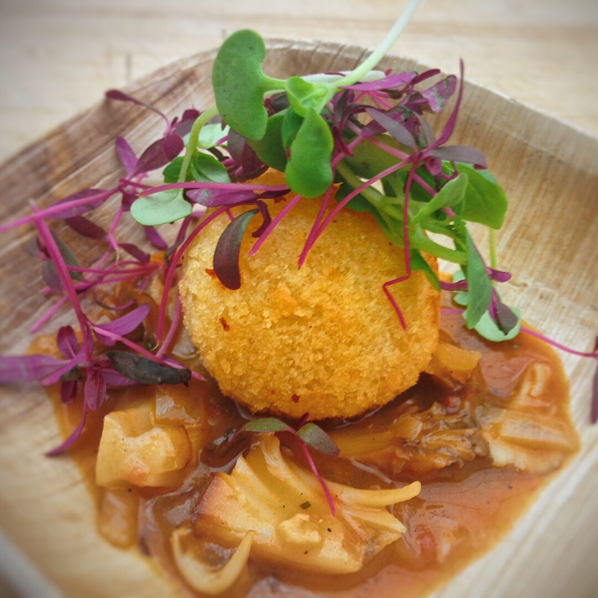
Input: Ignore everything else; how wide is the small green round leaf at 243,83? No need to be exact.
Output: ~13 mm
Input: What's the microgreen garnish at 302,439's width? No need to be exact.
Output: ~17 mm
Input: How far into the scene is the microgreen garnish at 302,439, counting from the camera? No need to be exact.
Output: ~181 mm
